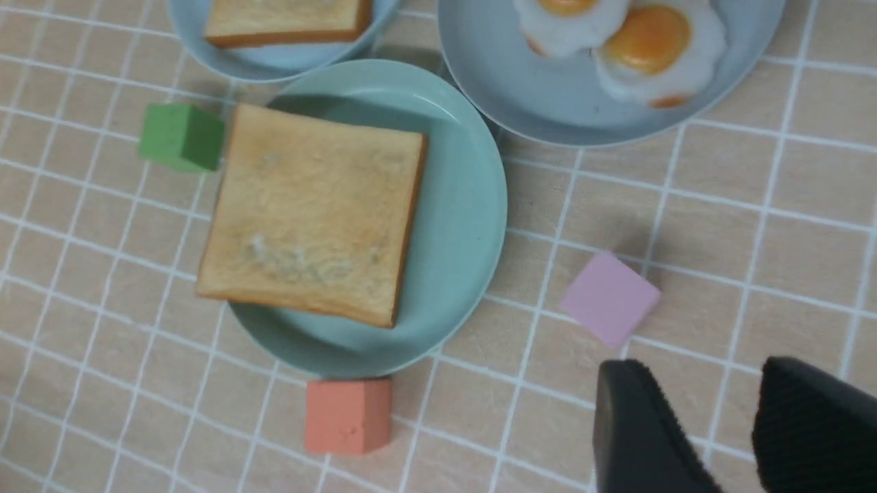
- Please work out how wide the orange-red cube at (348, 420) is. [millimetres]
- about 46 millimetres
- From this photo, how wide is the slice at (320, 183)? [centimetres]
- about 12 centimetres
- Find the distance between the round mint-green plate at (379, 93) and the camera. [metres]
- about 0.39 metres
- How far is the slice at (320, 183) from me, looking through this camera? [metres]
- about 0.36 metres
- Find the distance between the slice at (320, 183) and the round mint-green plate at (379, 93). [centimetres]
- about 7 centimetres
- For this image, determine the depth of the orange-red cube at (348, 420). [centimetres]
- about 33 centimetres
